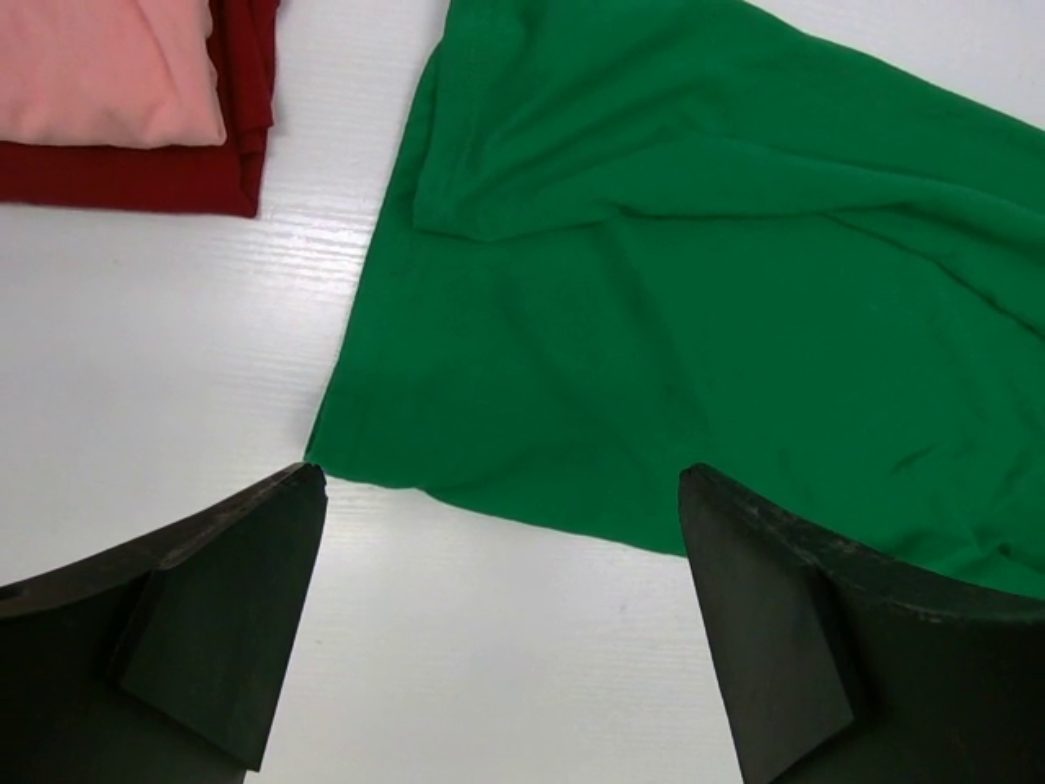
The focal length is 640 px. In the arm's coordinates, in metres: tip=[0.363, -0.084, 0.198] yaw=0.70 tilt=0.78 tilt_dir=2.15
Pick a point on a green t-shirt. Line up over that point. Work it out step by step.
Green t-shirt: at (683, 236)
Where the gripper would land: (473, 391)
Gap right in the picture ≈ 0.108 m
Gap up in the picture ≈ 0.078 m
Picture right, in the arm's axes = (cos(yaw), sin(yaw)) = (cos(0.70), sin(0.70)) = (0.765, 0.644)
Picture up, in the arm's axes = (-sin(yaw), cos(yaw)) = (-0.644, 0.765)
Move = gap right × picture right + gap up × picture up = 0.108 × (0.765, 0.644) + 0.078 × (-0.644, 0.765) = (0.032, 0.129) m
Target = tip + move = (0.363, -0.084) + (0.032, 0.129) = (0.395, 0.045) m
Distance to move = √(0.032² + 0.129²) = 0.133 m
Already lined up (within 0.02 m)? 0.133 ≥ 0.02, so no
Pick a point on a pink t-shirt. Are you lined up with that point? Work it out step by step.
Pink t-shirt: at (100, 72)
Where the gripper would land: (473, 391)
Gap right in the picture ≈ -0.147 m
Gap up in the picture ≈ 0.133 m
Picture right, in the arm's axes = (cos(yaw), sin(yaw)) = (cos(0.70), sin(0.70)) = (0.765, 0.644)
Picture up, in the arm's axes = (-sin(yaw), cos(yaw)) = (-0.644, 0.765)
Move = gap right × picture right + gap up × picture up = -0.147 × (0.765, 0.644) + 0.133 × (-0.644, 0.765) = (-0.198, 0.007) m
Target = tip + move = (0.363, -0.084) + (-0.198, 0.007) = (0.165, -0.077) m
Distance to move = √((-0.198)² + 0.007²) = 0.198 m
Lined up (within 0.02 m)? 0.198 ≥ 0.02, so no
